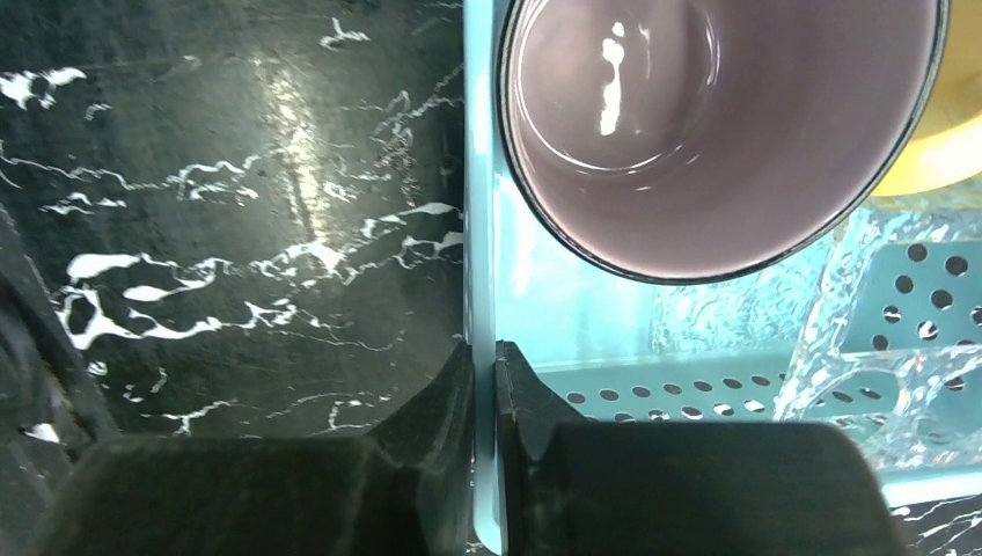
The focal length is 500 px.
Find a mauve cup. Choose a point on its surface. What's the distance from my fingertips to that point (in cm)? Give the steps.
Where the fingertips would meet: at (485, 347), depth: about 14.9 cm
Mauve cup: at (710, 116), depth: about 17.2 cm
Ahead = object depth - fingertip depth = 17.2 - 14.9 = 2.3 cm
Right of the fingertips: about 7.7 cm
Down from the fingertips: about -7.6 cm
Total distance = sqrt(ahead^2 + right^2 + down^2) = sqrt(2.3^2 + 7.7^2 + (-7.6)^2) = 11.1 cm
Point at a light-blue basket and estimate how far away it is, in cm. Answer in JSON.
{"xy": [649, 352], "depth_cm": 22.1}
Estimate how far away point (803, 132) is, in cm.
13.2
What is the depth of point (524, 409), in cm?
8.9
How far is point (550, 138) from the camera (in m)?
0.180
